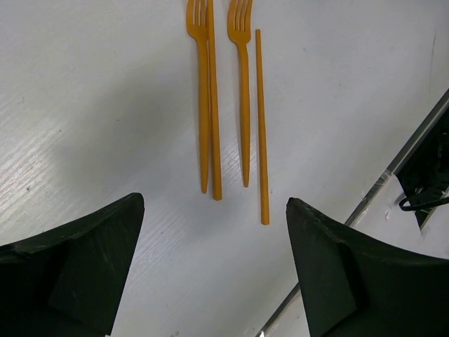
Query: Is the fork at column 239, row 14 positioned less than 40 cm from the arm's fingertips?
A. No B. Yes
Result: B.
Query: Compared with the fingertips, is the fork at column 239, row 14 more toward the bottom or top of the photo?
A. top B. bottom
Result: A.
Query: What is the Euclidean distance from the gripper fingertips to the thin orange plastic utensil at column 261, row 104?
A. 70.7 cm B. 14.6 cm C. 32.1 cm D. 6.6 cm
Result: B.
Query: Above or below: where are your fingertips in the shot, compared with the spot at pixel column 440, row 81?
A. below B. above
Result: A.
